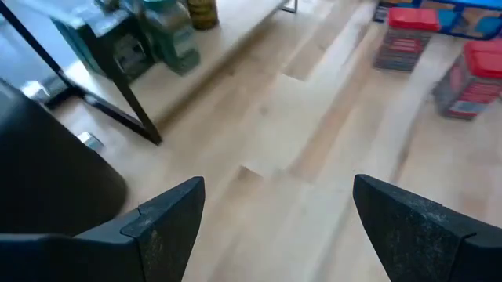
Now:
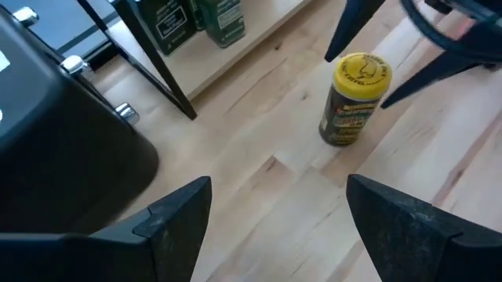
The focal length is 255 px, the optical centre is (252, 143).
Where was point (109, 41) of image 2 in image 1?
[64, 84]
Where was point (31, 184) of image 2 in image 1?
out of view
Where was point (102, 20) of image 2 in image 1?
[56, 62]
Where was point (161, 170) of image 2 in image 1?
[131, 195]
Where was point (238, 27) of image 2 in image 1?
[193, 55]
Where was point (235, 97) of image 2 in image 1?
[199, 119]
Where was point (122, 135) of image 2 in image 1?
[89, 159]
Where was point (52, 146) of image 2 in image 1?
[15, 166]
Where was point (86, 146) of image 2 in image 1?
[52, 168]
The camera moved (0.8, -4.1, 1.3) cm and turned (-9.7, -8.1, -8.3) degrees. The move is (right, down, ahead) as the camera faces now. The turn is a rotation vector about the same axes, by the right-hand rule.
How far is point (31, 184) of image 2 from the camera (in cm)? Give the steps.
In image 1: out of view, so can't triangulate
Depth ≈ 19.2 cm
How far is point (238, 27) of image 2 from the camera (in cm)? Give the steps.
In image 1: (193, 55)
Lens distortion: small
With the camera's turn undone = (193, 55) rotated by (9.7, 8.1, 8.3) degrees = (244, 0)
Disparity in y = 0 − 27 = -27 px
Pixels from centre = 0 − 143 = -143 px
Depth = (focal length × move down − pixels from centre × move ahead) ÷ disparity = (255 × (-4.1) − (-143) × 1.3) ÷ (-27) = (-1045.5 − (-185.9)) ÷ (-27) = -859.6 ÷ (-27) = 31.8 cm
